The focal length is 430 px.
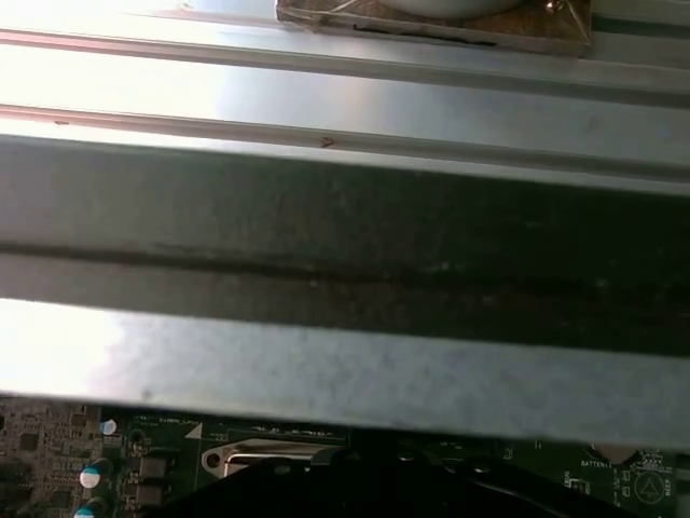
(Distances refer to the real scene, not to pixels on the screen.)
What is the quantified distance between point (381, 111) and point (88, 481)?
0.205 metres

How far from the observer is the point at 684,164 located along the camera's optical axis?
216mm

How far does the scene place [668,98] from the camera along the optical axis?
22.1 centimetres

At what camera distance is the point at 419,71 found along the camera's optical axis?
0.218 metres

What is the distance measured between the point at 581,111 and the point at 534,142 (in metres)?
0.031

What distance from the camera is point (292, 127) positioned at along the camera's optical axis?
0.216m

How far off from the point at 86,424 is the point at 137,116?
146mm

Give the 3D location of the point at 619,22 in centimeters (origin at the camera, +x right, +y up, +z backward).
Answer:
(14.8, 12.9, -22.6)

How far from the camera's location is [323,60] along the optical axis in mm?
219

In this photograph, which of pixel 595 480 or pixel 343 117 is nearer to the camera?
pixel 595 480

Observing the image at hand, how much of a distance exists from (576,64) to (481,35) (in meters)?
0.053

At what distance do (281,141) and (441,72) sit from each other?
0.089 m

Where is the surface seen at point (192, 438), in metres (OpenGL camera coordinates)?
(-0.061, -0.071, -0.172)

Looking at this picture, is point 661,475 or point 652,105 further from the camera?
point 652,105

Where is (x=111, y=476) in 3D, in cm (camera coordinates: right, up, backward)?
(-9.2, -8.5, -16.9)

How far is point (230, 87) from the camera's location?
0.217 m

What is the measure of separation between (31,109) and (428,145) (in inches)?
7.91

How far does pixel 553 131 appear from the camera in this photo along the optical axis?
0.710ft

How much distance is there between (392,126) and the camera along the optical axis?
8.48 inches

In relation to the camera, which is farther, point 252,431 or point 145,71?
point 145,71

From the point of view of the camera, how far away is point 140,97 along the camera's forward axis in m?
0.215
